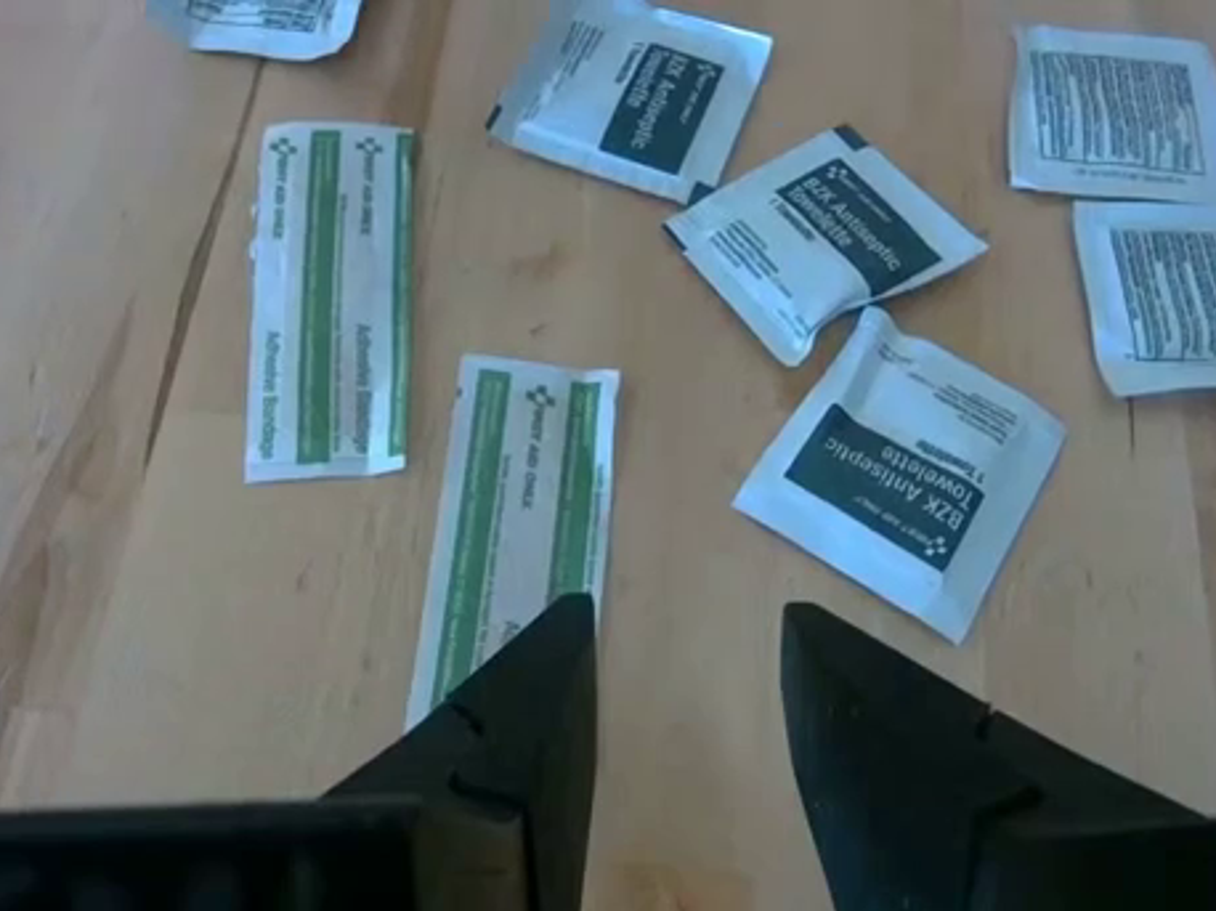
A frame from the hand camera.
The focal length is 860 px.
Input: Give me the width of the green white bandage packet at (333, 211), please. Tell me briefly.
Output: 3.4 cm, roughly.
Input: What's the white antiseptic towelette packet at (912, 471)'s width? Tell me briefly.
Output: That'd be about 5.0 cm.
